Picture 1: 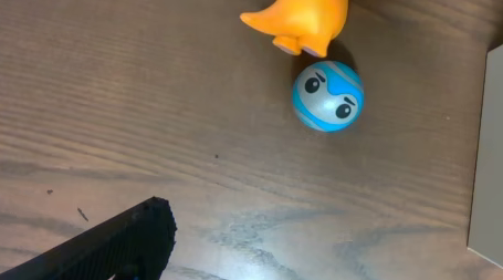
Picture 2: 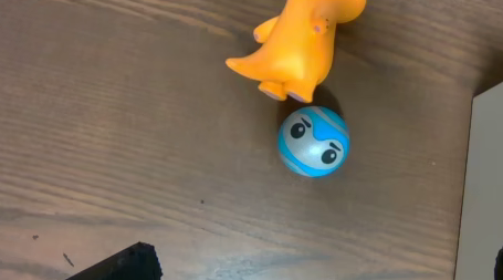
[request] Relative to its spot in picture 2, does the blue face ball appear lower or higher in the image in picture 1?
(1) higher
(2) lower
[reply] 1
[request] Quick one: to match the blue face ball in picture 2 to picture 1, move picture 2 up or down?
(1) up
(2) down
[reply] 1
